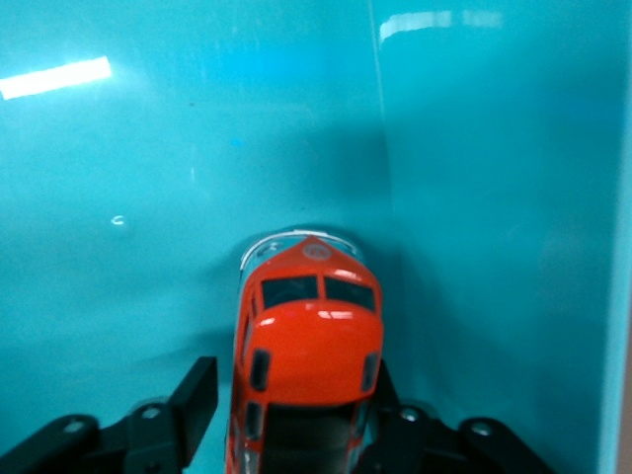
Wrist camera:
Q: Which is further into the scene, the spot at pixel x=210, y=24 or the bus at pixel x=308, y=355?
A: the spot at pixel x=210, y=24
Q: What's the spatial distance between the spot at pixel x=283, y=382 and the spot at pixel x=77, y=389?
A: 11.0 cm
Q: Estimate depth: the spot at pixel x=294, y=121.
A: 14.7 cm
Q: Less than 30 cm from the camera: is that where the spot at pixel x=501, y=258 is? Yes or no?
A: yes
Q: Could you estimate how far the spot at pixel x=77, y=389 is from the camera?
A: 16.3 cm
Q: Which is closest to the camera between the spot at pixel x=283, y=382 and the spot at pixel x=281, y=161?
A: the spot at pixel x=283, y=382
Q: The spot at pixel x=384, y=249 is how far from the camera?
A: 16.7 cm
